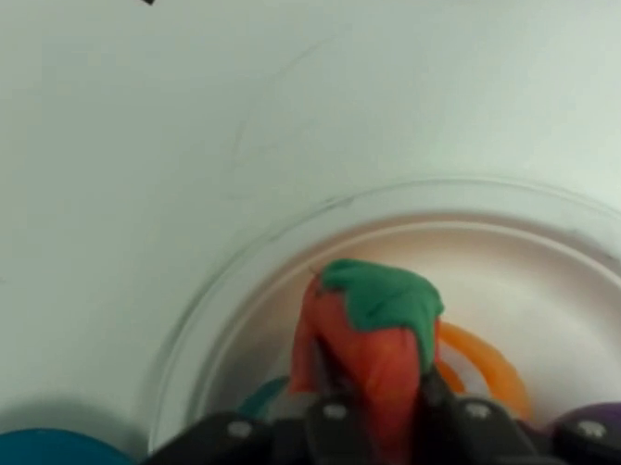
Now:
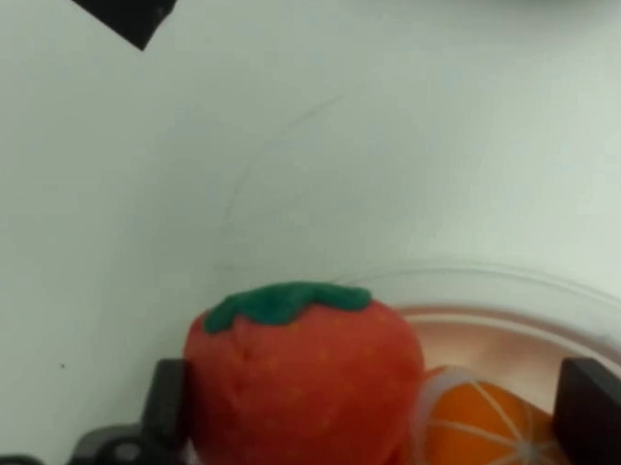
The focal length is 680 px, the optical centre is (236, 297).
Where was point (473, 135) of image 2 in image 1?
[453, 61]
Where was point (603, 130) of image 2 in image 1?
[567, 49]
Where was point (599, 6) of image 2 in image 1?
out of view
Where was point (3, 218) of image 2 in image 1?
[33, 163]
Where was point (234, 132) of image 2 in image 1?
[240, 72]
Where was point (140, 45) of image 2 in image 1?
[148, 0]
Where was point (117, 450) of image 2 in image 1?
on the gripper
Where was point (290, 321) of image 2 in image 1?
moved
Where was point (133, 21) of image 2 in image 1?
out of view
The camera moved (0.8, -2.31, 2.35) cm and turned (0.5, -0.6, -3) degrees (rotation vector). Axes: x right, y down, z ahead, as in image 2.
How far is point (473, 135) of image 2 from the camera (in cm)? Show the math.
In image 1: (453, 61)
Lens distortion: small
Corrected for the turn = (453, 61) rotated by (-0.5, 0.6, 3) degrees = (472, 79)
Shift in y = 79 - 135 = -56 px
Pixels from centre = 79 - 297 = -218 px
Depth = (focal length × move down - pixels from centre × move ahead) / shift = (680 × (-2.31) - (-218) × 2.35) / (-56) = (-1570.8 - (-512.3)) / (-56) = -1058.5 / (-56) = 18.9 cm
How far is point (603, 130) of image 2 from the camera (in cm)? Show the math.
In image 1: (567, 49)
Lens distortion: small
Corrected for the turn = (567, 49) rotated by (-0.5, 0.6, 3) degrees = (587, 72)
Shift in y = 72 - 130 = -58 px
Pixels from centre = 72 - 297 = -225 px
Depth = (focal length × move down - pixels from centre × move ahead) / shift = (680 × (-2.31) - (-225) × 2.35) / (-58) = (-1570.8 - (-528.75)) / (-58) = -1042.05 / (-58) = 18.0 cm
